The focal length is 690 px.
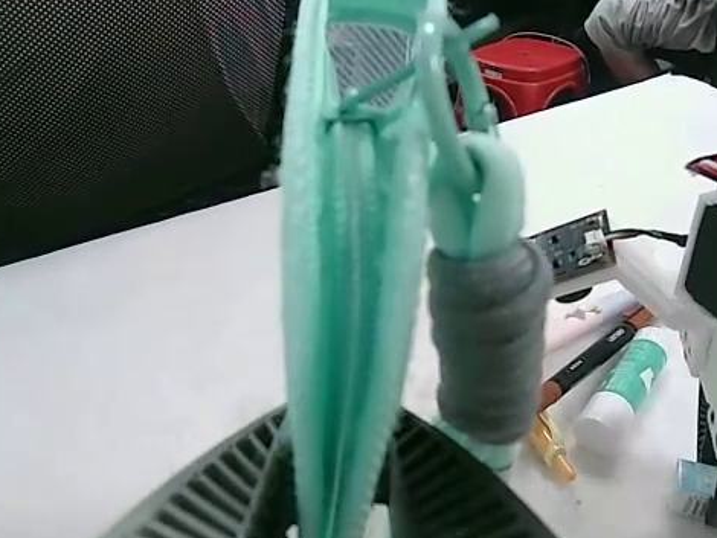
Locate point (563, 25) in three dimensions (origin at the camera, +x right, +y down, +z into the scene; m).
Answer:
(0.604, -0.719, 2.063)

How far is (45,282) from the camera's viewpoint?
443 millimetres

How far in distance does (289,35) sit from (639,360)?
491 mm

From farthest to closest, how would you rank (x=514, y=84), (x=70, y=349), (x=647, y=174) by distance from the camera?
(x=514, y=84)
(x=647, y=174)
(x=70, y=349)

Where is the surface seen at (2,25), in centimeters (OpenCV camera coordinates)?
(-26.5, -18.1, 51.4)

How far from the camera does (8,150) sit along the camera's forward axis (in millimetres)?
612

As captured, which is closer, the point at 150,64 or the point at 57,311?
the point at 57,311

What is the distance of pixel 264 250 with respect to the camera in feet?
1.532

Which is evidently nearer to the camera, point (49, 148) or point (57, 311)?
point (57, 311)

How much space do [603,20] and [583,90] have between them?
21.1 centimetres

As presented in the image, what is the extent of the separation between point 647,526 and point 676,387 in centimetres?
8.8

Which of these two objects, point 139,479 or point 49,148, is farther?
point 49,148

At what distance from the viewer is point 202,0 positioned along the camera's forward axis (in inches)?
23.31

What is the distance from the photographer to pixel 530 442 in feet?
1.029

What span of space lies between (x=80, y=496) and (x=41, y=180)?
432 mm

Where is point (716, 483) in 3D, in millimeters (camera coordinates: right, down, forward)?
(131, 79, 254)

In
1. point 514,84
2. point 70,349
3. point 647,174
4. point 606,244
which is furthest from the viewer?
point 514,84

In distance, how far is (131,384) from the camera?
36.0 cm

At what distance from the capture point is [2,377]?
369 millimetres

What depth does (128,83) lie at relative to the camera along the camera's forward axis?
0.618 metres

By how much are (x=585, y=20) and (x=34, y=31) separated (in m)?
1.780

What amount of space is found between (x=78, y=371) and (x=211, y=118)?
1.300 feet

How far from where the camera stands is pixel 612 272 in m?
0.263
